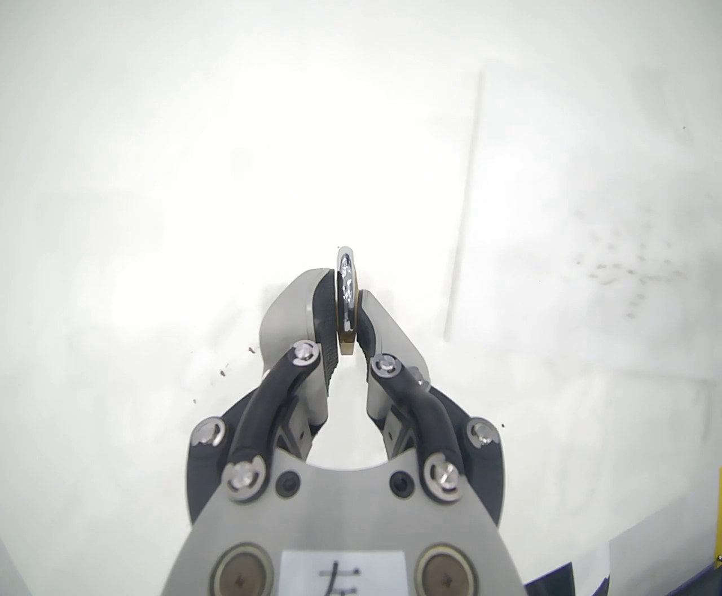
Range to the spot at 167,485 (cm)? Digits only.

17.3

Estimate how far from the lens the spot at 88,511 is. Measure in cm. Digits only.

16.7

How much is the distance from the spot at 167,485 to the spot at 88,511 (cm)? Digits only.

6.3

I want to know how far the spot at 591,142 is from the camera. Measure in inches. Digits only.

7.5

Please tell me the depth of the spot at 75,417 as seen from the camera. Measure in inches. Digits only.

6.4

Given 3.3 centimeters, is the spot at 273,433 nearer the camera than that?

no

